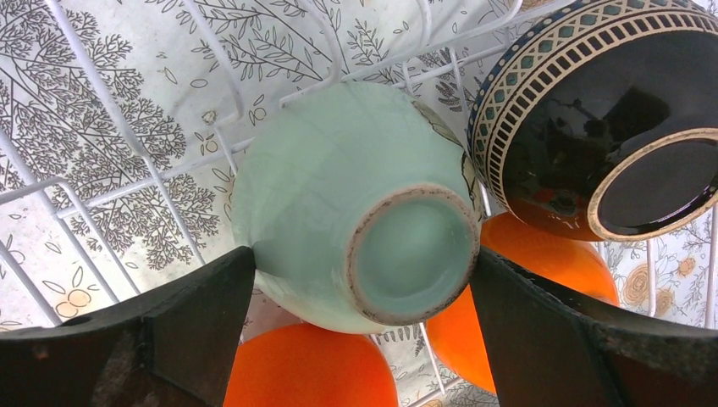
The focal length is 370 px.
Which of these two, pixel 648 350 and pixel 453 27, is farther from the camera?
pixel 453 27

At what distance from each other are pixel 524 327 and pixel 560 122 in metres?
0.081

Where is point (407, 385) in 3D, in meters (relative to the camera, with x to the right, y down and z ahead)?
(0.032, 0.126, 0.258)

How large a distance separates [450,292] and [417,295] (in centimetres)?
1.3

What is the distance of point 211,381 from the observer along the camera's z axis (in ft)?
0.349

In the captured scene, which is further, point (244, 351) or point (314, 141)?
point (244, 351)

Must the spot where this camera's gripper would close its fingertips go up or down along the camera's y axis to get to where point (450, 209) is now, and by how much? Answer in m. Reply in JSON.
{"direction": "up", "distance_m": 0.018}

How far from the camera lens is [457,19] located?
202 millimetres

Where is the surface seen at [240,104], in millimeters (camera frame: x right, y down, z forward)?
(-60, -50, 178)

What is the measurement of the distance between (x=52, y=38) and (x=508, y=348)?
0.209 meters

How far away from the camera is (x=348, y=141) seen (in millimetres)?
131

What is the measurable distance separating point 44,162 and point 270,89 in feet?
0.344

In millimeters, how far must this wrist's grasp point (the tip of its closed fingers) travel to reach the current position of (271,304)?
89

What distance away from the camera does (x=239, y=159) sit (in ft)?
0.608

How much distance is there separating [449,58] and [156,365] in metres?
0.198

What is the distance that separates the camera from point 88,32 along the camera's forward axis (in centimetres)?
15.3

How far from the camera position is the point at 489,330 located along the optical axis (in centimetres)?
12.3

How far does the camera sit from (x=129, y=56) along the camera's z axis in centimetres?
16.0

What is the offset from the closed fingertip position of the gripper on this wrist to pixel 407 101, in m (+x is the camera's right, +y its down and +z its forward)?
(0.020, -0.064, 0.007)

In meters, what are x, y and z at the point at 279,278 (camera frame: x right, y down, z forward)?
(-0.031, 0.027, 0.138)

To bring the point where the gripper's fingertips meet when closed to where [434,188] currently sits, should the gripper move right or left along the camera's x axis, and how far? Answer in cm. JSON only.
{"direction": "right", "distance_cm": 2.5}

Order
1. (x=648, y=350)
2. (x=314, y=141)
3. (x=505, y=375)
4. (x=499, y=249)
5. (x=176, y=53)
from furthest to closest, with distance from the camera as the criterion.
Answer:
(x=499, y=249)
(x=176, y=53)
(x=314, y=141)
(x=505, y=375)
(x=648, y=350)

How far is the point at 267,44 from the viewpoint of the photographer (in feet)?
0.577

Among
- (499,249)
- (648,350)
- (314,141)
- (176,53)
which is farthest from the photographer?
(499,249)

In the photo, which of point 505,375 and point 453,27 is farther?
point 453,27

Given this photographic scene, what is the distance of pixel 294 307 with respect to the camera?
14.6 centimetres

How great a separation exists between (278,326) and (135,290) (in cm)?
7.8
